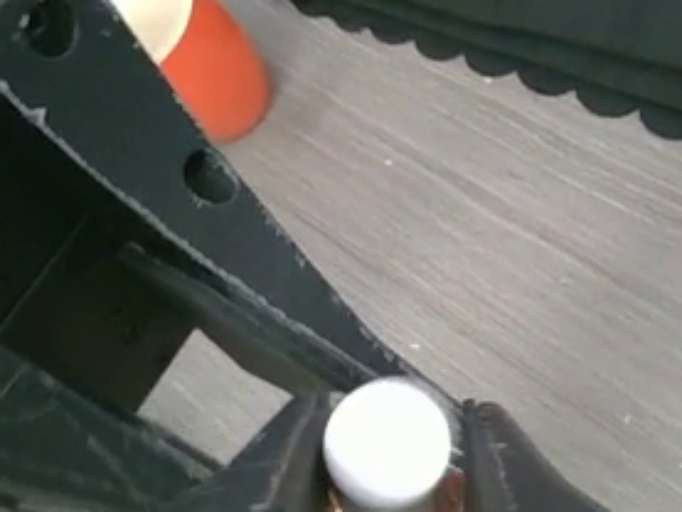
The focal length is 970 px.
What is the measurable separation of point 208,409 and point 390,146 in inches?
7.29

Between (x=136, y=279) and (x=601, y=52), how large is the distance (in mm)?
389

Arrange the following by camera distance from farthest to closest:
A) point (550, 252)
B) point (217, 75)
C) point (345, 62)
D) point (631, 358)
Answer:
1. point (345, 62)
2. point (217, 75)
3. point (550, 252)
4. point (631, 358)

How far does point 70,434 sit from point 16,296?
0.103 ft

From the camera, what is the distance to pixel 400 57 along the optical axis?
1.900ft

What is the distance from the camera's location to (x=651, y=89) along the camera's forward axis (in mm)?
491

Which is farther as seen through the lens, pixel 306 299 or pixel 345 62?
pixel 345 62

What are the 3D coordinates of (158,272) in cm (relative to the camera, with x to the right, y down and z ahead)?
(-3.1, 0.3, 17.0)

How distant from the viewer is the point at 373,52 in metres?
0.589

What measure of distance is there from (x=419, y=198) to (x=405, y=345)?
85 millimetres

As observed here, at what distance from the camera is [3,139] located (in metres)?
0.149

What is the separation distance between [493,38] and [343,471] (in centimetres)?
46.1

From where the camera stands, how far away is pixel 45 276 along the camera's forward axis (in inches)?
6.53

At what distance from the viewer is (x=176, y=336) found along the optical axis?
0.203 m

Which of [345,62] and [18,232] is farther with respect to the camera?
[345,62]

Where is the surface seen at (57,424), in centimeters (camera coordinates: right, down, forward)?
(-4.1, 2.4, 14.1)

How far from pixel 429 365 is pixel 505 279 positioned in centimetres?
6.0

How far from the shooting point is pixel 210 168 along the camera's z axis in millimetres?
154

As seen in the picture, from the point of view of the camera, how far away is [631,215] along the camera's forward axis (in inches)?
18.90

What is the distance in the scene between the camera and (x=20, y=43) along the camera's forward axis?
13.1 centimetres

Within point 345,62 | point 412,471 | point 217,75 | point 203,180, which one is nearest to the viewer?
point 412,471

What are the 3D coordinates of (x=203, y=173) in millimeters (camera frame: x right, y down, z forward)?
(-21, -13, 155)
